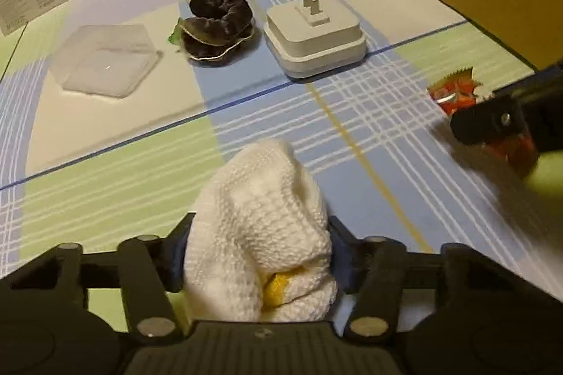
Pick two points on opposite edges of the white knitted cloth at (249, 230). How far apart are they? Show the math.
Real size ≈ 4.6 cm
Edge pixels: (190, 230), (327, 230)
Apparent size = 327 − 190 = 137 px
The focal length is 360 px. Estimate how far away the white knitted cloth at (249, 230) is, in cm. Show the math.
Depth = focal length × real size / apparent size = 360 × 4.6 / 137 = 12.1 cm
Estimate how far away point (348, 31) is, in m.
0.237
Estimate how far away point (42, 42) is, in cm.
36.3
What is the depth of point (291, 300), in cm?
11.9
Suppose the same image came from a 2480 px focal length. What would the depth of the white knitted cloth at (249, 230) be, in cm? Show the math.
Depth = focal length × real size / apparent size = 2480 × 4.6 / 137 = 83.3 cm
